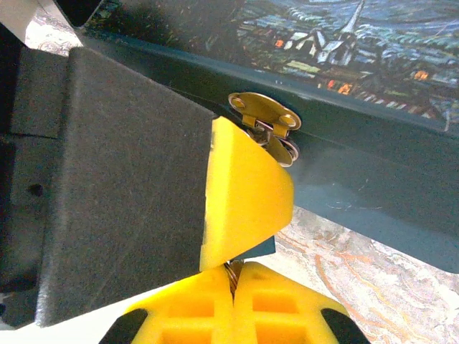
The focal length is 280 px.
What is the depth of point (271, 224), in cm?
8.1
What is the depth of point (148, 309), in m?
0.07
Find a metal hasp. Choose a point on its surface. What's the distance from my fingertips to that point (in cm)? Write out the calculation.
Where the fingertips would meet: at (233, 278), depth ≈ 9.3 cm
Metal hasp: at (270, 121), depth ≈ 8.7 cm
Forward = object depth - fingertip depth = 8.7 - 9.3 = -0.6 cm
Right of the fingertips ≈ 1.1 cm
Down from the fingertips ≈ -5.1 cm
Straight-line distance = sqrt(forward^2 + right^2 + down^2) = sqrt((-0.6)^2 + 1.1^2 + (-5.1)^2) = 5.3 cm
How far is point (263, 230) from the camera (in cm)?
7.7
